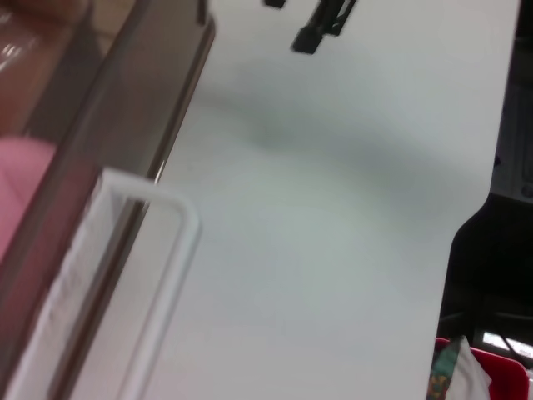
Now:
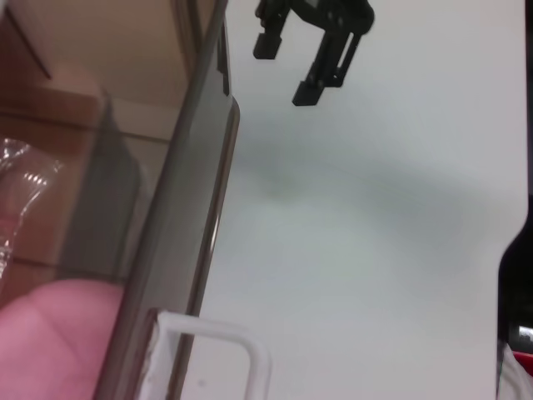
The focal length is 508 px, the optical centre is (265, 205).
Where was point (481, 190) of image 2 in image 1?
[446, 169]
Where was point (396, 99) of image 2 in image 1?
[377, 74]
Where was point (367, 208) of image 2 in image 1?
[335, 173]
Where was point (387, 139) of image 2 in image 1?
[363, 111]
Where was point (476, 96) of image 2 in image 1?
[455, 81]
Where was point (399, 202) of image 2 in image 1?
[366, 171]
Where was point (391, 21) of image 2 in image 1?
[382, 0]
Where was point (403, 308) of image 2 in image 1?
[355, 270]
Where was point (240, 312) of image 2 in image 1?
[198, 255]
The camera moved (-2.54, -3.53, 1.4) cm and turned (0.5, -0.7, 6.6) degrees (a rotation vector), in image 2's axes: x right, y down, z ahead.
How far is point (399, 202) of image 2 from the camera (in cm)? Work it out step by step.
In image 1: (366, 171)
Lens distortion: small
Without the rotation = (366, 171) rotated by (-0.5, 0.7, -6.6) degrees = (368, 164)
Shift in y = 164 − 202 = -38 px
Pixels from centre = 164 − 205 = -41 px
Depth = (focal length × move down − pixels from centre × move ahead) ÷ shift = (508 × (-3.53) − (-41) × 1.4) ÷ (-38) = (-1793.24 − (-57.4)) ÷ (-38) = -1735.84 ÷ (-38) = 45.7 cm
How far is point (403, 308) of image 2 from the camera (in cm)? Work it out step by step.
In image 1: (355, 270)
Lens distortion: small
Without the rotation = (355, 270) rotated by (-0.5, 0.7, -6.6) degrees = (369, 263)
Shift in y = 263 − 308 = -45 px
Pixels from centre = 263 − 205 = 58 px
Depth = (focal length × move down − pixels from centre × move ahead) ÷ shift = (508 × (-3.53) − 58 × 1.4) ÷ (-45) = (-1793.24 − 81.2) ÷ (-45) = -1874.44 ÷ (-45) = 41.7 cm
